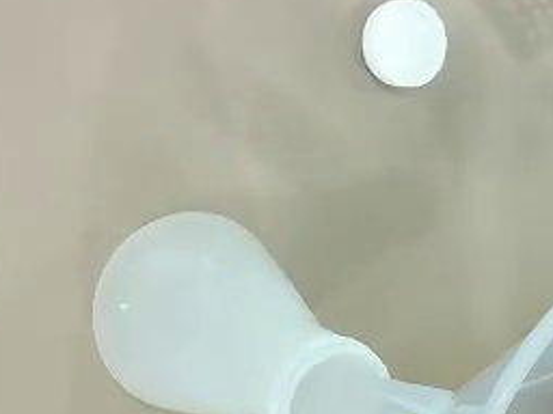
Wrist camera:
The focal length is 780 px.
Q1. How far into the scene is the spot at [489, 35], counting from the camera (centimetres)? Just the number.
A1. 49.3

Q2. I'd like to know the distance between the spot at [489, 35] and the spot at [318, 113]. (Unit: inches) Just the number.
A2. 5.4

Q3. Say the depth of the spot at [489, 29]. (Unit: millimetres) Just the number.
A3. 493

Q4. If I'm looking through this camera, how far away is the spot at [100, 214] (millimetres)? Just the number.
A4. 396

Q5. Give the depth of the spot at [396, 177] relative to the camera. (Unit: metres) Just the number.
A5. 0.472

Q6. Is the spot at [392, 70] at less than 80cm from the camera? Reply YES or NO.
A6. YES

